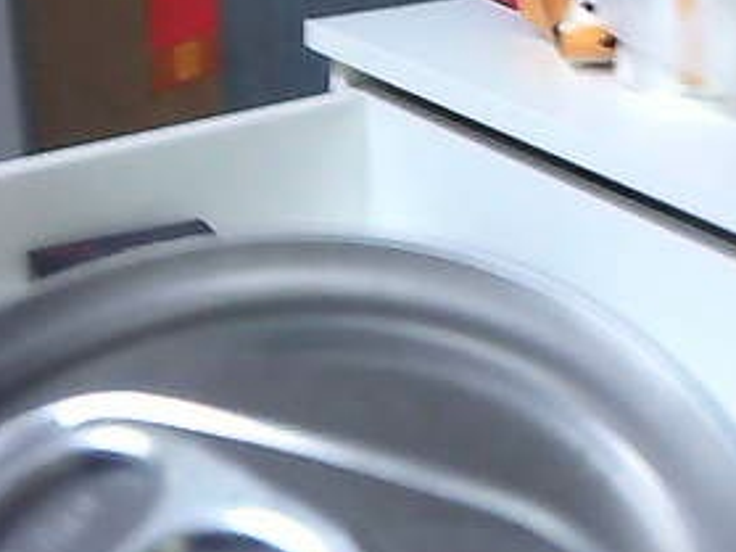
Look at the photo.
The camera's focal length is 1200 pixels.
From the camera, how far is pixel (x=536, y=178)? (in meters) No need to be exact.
0.64 meters
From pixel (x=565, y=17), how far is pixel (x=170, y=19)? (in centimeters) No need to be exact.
163 centimeters
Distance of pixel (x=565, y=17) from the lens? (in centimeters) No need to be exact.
68 centimeters
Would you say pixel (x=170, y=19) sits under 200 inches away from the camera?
yes
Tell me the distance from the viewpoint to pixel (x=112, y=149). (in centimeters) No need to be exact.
68 centimeters
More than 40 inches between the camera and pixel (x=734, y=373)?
no
